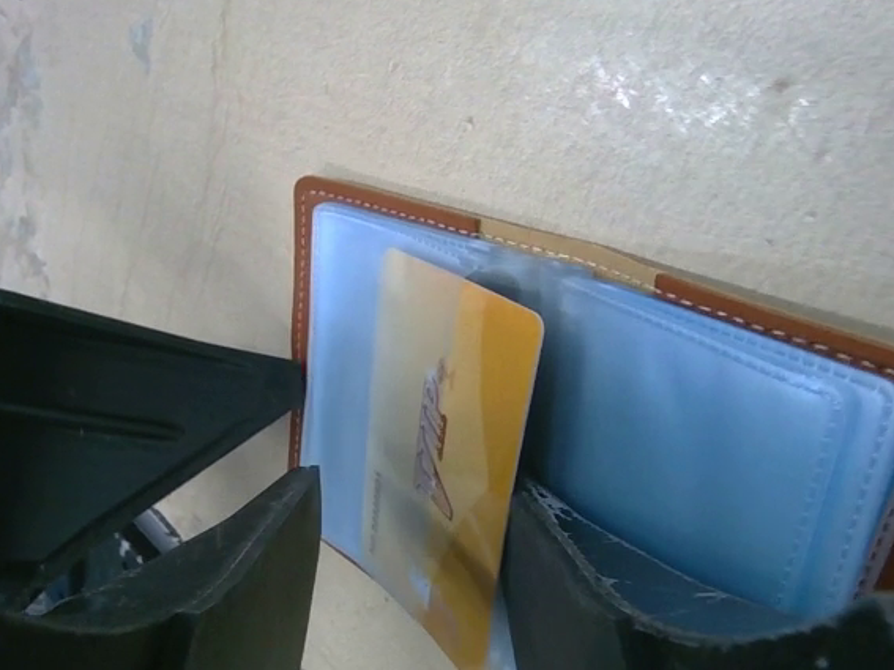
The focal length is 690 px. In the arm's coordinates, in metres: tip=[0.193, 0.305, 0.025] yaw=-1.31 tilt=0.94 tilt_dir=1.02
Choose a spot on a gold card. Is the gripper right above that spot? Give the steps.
Gold card: pixel (459, 335)
Where the gripper would land: (407, 487)
Offset right in the picture ≈ 0.016 m
Offset up in the picture ≈ 0.035 m
Picture right, in the arm's axes = (cos(yaw), sin(yaw)) = (cos(-1.31), sin(-1.31)) = (0.258, -0.966)
Picture up, in the arm's axes = (-sin(yaw), cos(yaw)) = (0.966, 0.258)
Move = offset right × picture right + offset up × picture up = 0.016 × (0.258, -0.966) + 0.035 × (0.966, 0.258) = (0.038, -0.006) m
Goal = tip + move = (0.193, 0.305) + (0.038, -0.006) = (0.231, 0.299) m
Length of the move = √(0.038² + (-0.006)²) = 0.038 m
Lined up (within 0.02 m)? 0.038 ≥ 0.02, so no
